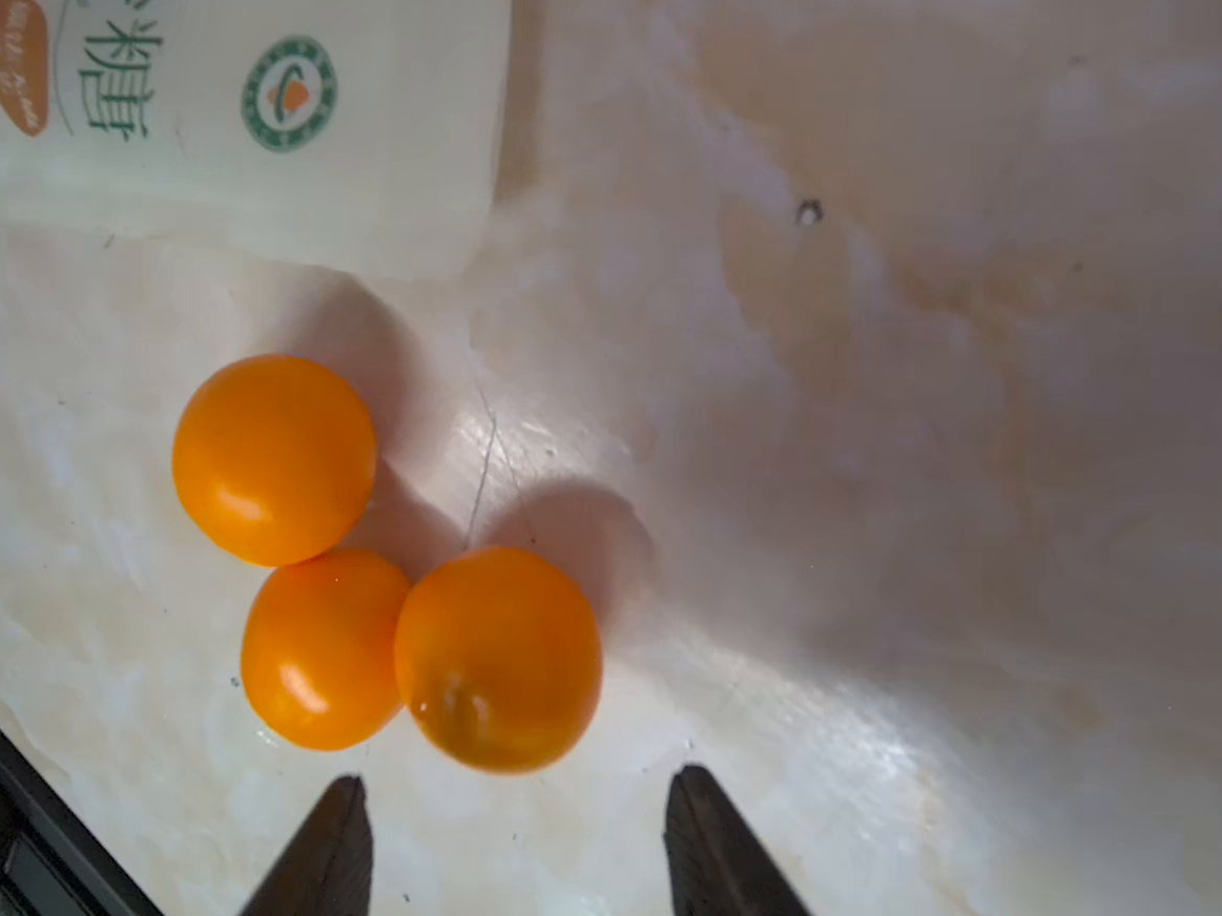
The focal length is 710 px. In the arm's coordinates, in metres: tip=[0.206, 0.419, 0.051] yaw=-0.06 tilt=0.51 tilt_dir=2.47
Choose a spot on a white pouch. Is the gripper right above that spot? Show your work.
White pouch: at (115, 19)
Spot straight below the gripper: (540, 763)
Offset right in the picture ≈ -0.088 m
Offset up in the picture ≈ 0.108 m
Picture right, in the arm's axes = (cos(yaw), sin(yaw)) = (cos(-0.06), sin(-0.06)) = (0.998, -0.060)
Picture up, in the arm's axes = (-sin(yaw), cos(yaw)) = (0.060, 0.998)
Move = offset right · picture right + offset up · picture up = -0.088 · (0.998, -0.060) + 0.108 · (0.060, 0.998) = (-0.081, 0.113) m
Target = tip + move = (0.206, 0.419) + (-0.081, 0.113) = (0.125, 0.532) m
Distance to move = √((-0.081)² + 0.113²) = 0.139 m
Lined up (within 0.02 m)? 0.139 ≥ 0.02, so no
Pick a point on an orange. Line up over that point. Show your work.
Orange: at (275, 439)
Spot straight below the gripper: (540, 763)
Offset right in the picture ≈ -0.044 m
Offset up in the picture ≈ 0.042 m
Picture right, in the arm's axes = (cos(yaw), sin(yaw)) = (cos(-0.06), sin(-0.06)) = (0.998, -0.060)
Picture up, in the arm's axes = (-sin(yaw), cos(yaw)) = (0.060, 0.998)
Move = offset right · picture right + offset up · picture up = -0.044 · (0.998, -0.060) + 0.042 · (0.060, 0.998) = (-0.041, 0.045) m
Target = tip + move = (0.206, 0.419) + (-0.041, 0.045) = (0.165, 0.464) m
Distance to move = √((-0.041)² + 0.045²) = 0.061 m
Lined up already (within 0.02 m)? 0.061 ≥ 0.02, so no
